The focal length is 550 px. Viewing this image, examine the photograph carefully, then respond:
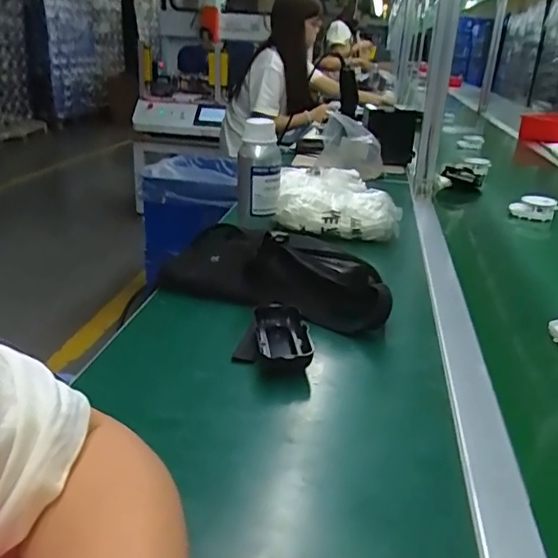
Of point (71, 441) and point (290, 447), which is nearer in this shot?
point (71, 441)

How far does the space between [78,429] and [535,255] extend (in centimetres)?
108.7

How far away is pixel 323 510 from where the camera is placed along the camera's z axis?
38.5cm

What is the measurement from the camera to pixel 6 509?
0.833ft

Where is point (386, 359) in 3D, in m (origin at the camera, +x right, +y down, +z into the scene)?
(0.115, 0.085, 0.582)

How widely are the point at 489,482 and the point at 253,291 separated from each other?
34.2 centimetres

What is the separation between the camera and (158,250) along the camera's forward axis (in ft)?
6.786

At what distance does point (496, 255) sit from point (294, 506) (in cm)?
101.3

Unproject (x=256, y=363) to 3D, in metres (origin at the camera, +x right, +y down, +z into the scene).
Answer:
(-0.023, 0.087, 0.562)

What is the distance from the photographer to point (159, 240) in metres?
2.049

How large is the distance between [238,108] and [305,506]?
249.3 cm

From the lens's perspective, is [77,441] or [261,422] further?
[261,422]

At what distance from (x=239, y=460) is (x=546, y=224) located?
0.887 m

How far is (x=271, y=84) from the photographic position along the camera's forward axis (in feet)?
8.022

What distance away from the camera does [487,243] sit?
4.110 feet

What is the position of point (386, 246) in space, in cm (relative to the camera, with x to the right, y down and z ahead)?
(18.4, -5.5, 92.9)

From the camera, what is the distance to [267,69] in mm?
2583

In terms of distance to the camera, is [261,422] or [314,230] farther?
[314,230]

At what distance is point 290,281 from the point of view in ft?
2.205

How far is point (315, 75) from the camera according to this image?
2.738 metres

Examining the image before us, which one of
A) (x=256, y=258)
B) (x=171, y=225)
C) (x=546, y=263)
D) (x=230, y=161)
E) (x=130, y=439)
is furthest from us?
(x=230, y=161)

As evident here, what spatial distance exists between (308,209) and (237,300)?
0.305 m

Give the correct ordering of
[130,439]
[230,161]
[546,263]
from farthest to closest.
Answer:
[230,161]
[546,263]
[130,439]
